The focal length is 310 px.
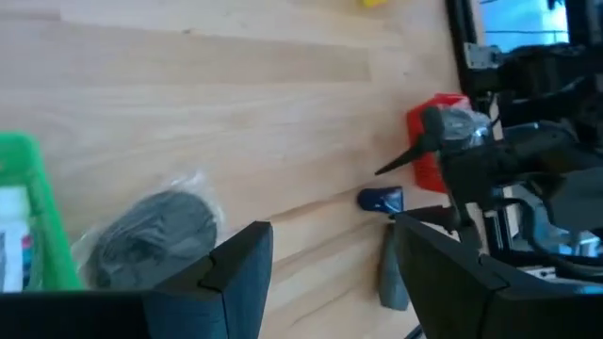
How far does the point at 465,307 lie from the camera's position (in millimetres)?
66

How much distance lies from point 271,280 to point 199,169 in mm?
135

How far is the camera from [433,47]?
55.7cm

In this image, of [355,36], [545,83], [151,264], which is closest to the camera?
[151,264]

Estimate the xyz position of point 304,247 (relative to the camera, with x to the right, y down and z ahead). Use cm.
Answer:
(0.1, 8.4, 34.4)

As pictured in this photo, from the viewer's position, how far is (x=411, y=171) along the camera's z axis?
482mm

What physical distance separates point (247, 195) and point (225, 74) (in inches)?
4.76

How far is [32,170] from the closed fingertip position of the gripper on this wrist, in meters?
0.178

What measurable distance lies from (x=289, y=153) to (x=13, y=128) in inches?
8.88

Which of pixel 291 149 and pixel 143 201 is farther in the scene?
pixel 291 149

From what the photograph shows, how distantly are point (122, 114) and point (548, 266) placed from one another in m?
0.703

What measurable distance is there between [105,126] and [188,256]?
12.4 cm

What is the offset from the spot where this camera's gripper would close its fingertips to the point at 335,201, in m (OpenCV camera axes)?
(0.029, 0.016, 0.268)

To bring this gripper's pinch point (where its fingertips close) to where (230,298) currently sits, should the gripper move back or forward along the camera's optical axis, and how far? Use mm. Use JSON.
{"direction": "back", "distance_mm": 47}

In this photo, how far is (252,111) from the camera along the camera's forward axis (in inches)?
12.39

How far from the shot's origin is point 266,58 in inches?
13.00

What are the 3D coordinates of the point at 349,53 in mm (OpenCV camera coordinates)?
(61, -163, 414)

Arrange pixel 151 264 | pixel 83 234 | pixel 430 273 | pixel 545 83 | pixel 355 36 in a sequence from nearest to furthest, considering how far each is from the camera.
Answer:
1. pixel 430 273
2. pixel 83 234
3. pixel 151 264
4. pixel 355 36
5. pixel 545 83

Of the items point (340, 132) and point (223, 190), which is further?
point (340, 132)

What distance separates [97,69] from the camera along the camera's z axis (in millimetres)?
234

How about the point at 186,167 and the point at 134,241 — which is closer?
the point at 134,241

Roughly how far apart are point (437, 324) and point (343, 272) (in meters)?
0.312

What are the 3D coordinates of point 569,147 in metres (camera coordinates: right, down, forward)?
(0.259, -0.025, 0.294)

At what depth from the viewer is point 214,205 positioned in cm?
28.4

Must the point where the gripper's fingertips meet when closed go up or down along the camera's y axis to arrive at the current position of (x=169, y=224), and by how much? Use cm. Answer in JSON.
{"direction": "down", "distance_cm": 2.4}

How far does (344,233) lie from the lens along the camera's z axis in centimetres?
38.3

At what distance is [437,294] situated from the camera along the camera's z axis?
0.253ft
